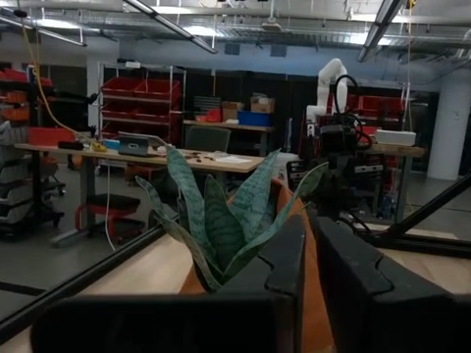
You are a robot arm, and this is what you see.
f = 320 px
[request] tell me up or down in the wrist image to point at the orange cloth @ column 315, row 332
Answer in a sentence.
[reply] To face the orange cloth head-on, the arm should shift in its camera frame down.
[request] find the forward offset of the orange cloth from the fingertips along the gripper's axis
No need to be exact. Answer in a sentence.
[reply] Looking down the gripper's axis, the fingertips are behind the orange cloth by 15 centimetres.
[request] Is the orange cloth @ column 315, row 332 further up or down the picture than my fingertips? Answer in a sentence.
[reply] The orange cloth @ column 315, row 332 is further down in the picture.
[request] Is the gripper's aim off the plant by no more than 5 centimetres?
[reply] No.
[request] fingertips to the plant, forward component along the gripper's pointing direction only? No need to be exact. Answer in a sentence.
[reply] Only counting the approach direction, the plant is forward of the fingertip plane by 17 centimetres.
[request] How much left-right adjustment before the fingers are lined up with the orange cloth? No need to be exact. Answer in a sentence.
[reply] Measured left/right from the fingertips, the orange cloth sits 2 centimetres right.
